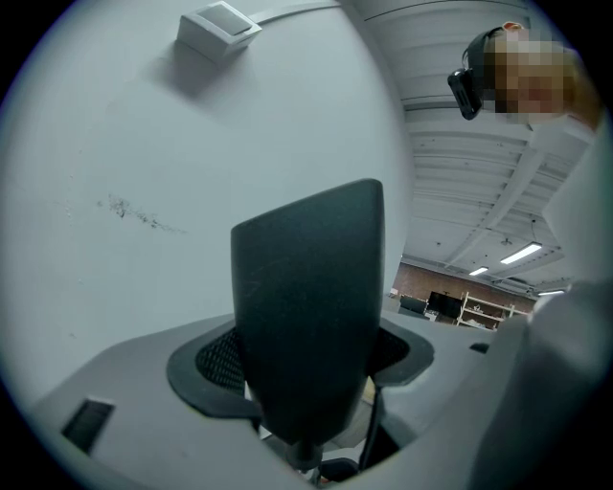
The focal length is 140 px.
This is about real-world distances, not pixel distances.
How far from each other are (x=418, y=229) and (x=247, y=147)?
404.8 centimetres

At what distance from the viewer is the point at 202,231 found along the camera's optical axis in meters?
0.164

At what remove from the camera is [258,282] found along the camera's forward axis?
75mm

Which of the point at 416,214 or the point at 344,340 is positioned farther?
the point at 416,214

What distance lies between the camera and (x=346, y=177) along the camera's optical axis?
376 mm

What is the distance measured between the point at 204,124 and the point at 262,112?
95 millimetres

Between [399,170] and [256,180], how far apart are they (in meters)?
1.092

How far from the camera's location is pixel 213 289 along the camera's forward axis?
0.187 m

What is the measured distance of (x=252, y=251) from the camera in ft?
0.247

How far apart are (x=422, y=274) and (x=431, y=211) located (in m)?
4.446

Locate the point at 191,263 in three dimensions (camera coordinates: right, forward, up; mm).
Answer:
(-151, 160, -26)

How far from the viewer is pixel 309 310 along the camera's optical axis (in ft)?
0.235

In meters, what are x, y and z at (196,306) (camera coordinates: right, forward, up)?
(-0.159, 0.171, -0.092)

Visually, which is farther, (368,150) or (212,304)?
(368,150)

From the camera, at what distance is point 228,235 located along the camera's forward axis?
19.2 centimetres

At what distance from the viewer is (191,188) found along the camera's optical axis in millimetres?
143

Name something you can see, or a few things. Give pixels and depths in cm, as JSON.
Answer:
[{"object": "black nozzle", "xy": [306, 288], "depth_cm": 7.1}]

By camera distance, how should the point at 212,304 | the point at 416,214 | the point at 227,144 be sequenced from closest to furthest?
the point at 227,144, the point at 212,304, the point at 416,214
